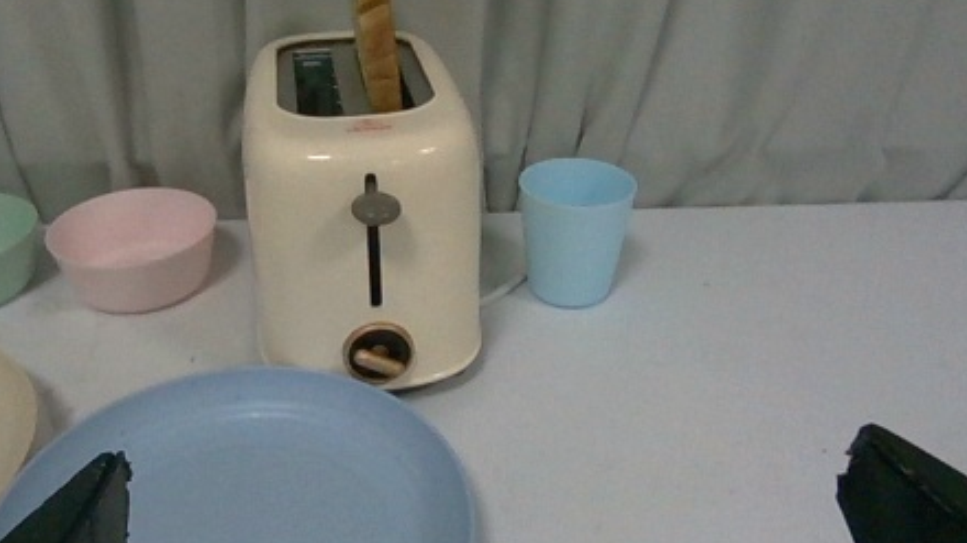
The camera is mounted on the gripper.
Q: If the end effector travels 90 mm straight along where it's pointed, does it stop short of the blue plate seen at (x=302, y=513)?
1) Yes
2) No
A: 1) Yes
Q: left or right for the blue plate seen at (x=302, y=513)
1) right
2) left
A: 2) left
